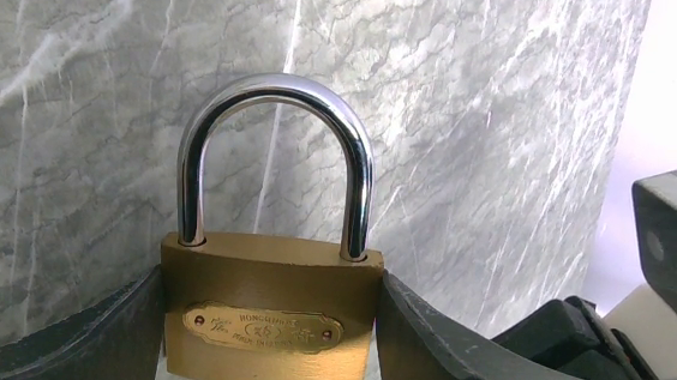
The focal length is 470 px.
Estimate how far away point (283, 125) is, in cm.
16.9
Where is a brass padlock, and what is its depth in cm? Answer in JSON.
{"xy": [273, 313], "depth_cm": 14.0}
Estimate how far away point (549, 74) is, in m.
0.30
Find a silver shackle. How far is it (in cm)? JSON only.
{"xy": [286, 89], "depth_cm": 11.6}
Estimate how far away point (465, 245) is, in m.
0.30
